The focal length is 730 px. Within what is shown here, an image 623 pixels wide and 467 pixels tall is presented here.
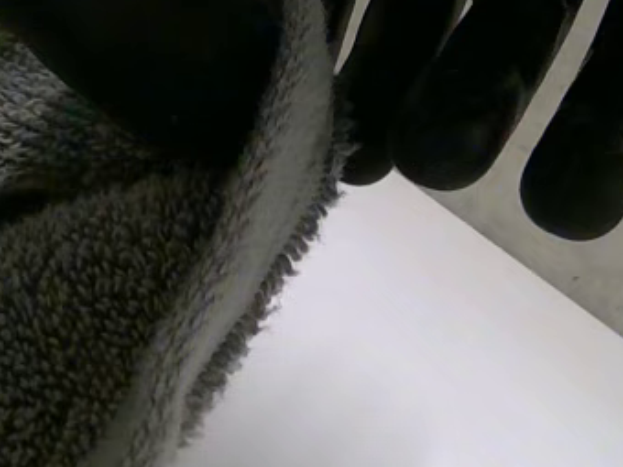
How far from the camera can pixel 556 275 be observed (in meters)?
0.642

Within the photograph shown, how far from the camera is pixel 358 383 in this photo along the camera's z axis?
33.4 cm

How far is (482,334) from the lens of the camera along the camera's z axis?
1.501 feet

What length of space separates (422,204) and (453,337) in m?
0.227

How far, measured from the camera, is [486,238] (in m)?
0.657

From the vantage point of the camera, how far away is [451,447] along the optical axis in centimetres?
32.8

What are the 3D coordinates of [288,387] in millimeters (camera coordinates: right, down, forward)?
(-9, 65, 304)

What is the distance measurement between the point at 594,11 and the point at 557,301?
24.2cm

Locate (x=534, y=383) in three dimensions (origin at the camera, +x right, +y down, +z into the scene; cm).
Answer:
(13.6, 9.2, 43.4)

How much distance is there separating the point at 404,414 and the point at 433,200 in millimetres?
355

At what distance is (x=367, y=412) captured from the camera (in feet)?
1.039

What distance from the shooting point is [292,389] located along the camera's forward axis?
0.997ft

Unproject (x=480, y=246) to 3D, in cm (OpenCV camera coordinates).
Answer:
(14.8, 1.1, 62.2)

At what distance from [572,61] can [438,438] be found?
1.297 feet

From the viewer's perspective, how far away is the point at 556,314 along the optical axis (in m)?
0.572

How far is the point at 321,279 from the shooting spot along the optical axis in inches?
16.05
